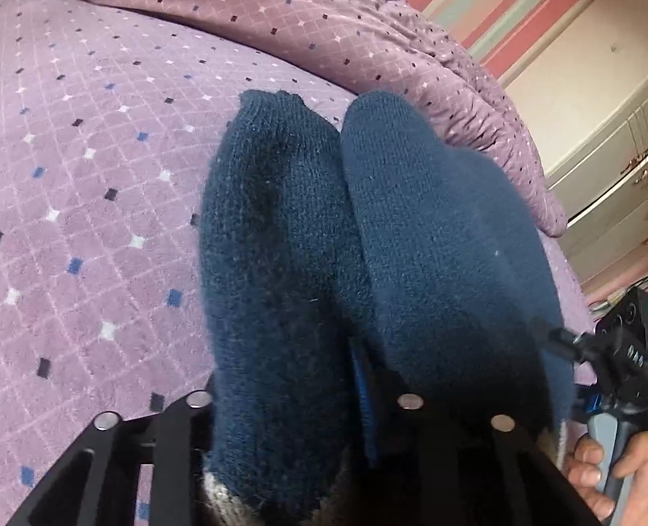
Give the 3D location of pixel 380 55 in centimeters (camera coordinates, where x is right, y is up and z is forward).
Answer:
(8.4, 29.0, 36.5)

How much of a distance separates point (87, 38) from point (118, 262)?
0.889 ft

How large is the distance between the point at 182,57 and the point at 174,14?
0.12 m

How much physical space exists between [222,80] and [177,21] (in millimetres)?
164

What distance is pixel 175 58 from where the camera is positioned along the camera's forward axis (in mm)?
230

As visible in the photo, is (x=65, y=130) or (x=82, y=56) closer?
(x=65, y=130)

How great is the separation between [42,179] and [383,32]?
466 mm

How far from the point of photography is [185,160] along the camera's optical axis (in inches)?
6.97

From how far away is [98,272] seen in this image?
0.383 feet

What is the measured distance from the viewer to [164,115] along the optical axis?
185mm

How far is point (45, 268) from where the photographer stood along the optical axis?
0.331 feet

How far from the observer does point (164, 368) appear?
116 millimetres

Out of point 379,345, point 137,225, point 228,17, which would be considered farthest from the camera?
point 228,17

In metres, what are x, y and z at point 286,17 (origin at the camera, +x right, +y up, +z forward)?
(-0.041, 0.307, 0.301)

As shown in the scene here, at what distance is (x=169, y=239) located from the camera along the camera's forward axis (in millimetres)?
147

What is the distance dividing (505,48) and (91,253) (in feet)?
5.58

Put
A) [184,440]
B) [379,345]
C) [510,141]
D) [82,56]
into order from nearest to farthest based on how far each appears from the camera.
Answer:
1. [184,440]
2. [379,345]
3. [82,56]
4. [510,141]

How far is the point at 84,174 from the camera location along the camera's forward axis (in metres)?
0.13

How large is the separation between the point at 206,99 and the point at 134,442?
24.4 cm

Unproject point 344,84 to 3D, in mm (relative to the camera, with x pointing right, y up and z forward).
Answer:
(33, 252, 390)

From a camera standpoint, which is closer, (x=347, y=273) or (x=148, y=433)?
(x=148, y=433)

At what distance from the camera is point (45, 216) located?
0.360 feet

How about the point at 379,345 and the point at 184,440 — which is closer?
the point at 184,440
